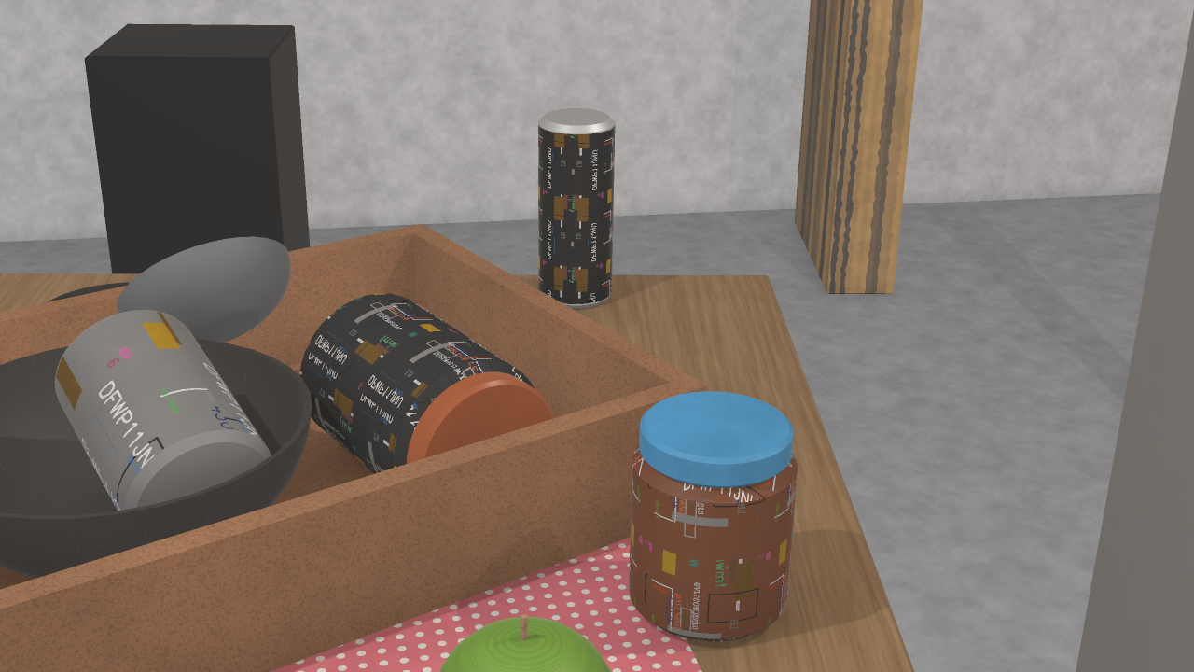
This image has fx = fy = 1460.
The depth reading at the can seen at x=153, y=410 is 26.9 in.
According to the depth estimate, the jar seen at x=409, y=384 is 28.9 in from the camera.
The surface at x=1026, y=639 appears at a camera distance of 88.1 in.
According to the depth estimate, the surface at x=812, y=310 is 134.7 in from the camera.
